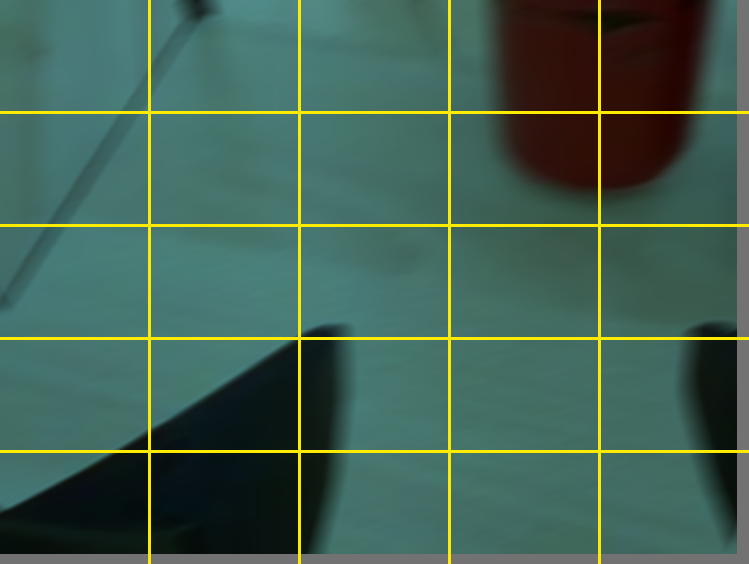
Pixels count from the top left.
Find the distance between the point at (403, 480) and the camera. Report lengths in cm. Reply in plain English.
It's 21.1 cm away.

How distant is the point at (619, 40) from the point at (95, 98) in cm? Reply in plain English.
Roughly 25.5 cm in a straight line.

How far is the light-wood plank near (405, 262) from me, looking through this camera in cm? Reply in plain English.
The camera is 24.9 cm from the light-wood plank near (405, 262).

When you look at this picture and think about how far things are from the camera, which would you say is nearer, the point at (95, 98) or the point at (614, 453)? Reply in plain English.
The point at (614, 453), I think.

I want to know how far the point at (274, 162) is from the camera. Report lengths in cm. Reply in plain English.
Approximately 27.8 cm.

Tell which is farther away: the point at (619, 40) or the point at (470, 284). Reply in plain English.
The point at (470, 284), it's more distant.

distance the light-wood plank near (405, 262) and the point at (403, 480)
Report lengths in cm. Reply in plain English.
roughly 6.8 cm

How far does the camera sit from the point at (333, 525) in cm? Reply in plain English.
It's 20.7 cm away.

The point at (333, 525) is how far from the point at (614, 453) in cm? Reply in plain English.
7.4 cm

